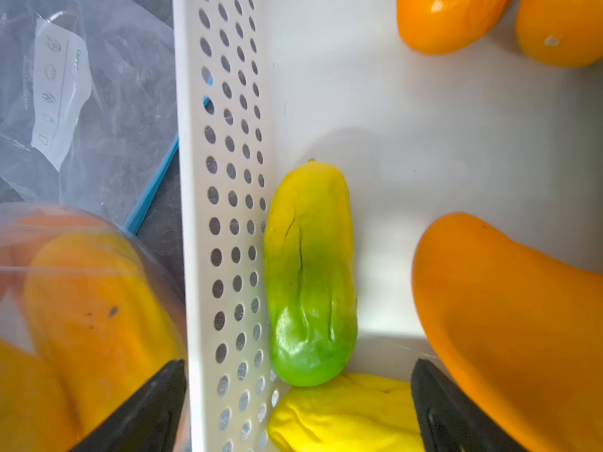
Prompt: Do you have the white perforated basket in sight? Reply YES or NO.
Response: YES

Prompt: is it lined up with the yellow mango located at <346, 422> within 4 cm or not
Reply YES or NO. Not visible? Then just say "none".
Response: NO

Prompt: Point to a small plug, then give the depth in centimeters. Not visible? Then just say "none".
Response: none

